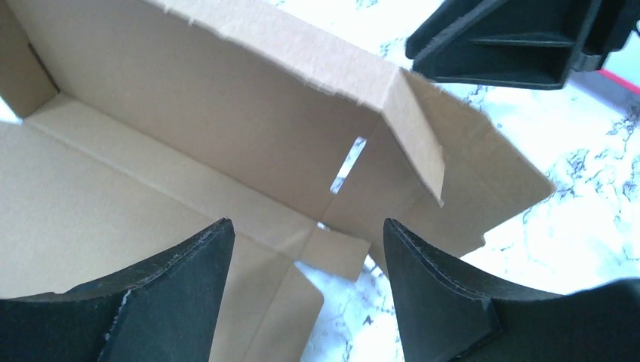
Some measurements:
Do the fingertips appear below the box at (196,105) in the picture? yes
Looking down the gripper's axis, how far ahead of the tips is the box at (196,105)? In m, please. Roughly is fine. 0.06 m
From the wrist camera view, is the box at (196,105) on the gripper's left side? yes
